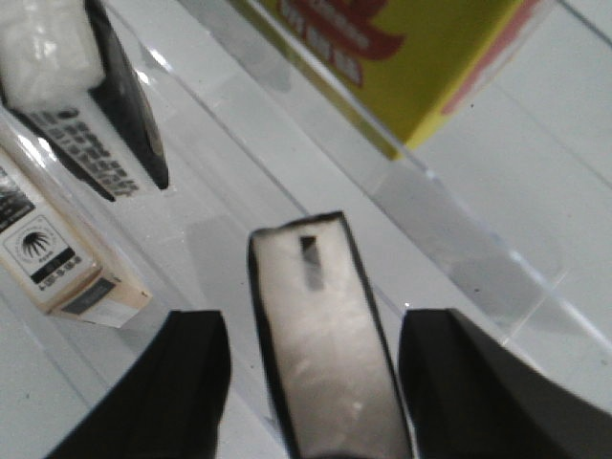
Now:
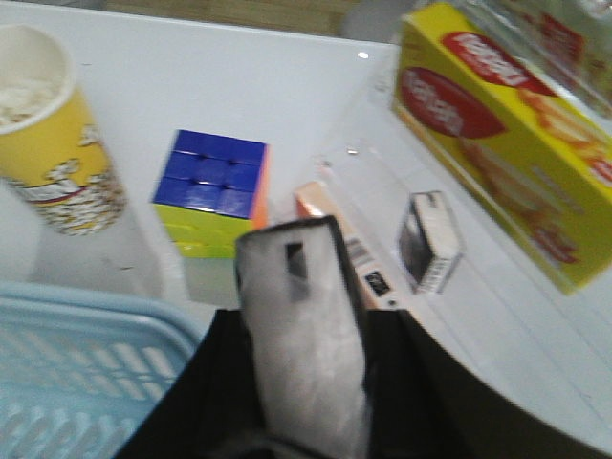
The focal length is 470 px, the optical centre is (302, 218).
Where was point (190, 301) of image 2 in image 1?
out of view
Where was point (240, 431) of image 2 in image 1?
on the gripper
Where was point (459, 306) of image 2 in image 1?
[268, 186]
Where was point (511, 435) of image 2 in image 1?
on the gripper
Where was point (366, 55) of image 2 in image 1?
out of view
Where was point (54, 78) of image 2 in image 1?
out of view
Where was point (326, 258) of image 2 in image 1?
moved
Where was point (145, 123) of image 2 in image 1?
out of view
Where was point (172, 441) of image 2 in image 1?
on the gripper
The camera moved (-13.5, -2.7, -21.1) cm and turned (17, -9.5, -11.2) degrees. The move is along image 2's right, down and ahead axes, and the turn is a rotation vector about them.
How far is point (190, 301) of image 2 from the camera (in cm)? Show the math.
In image 1: out of view, so can't triangulate
Estimated depth ≈ 46.1 cm
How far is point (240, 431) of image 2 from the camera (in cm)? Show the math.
In image 1: it moves with the camera, so can't triangulate
Estimated depth ≈ 8.2 cm
